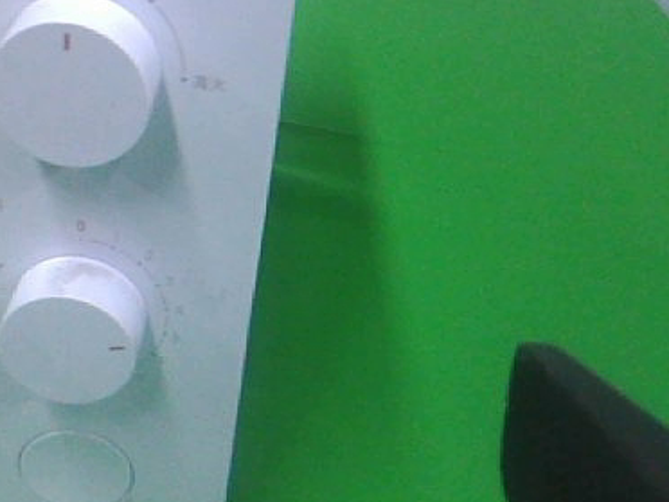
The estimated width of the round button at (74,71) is 3.6 cm.
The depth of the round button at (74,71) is 19.7 cm.
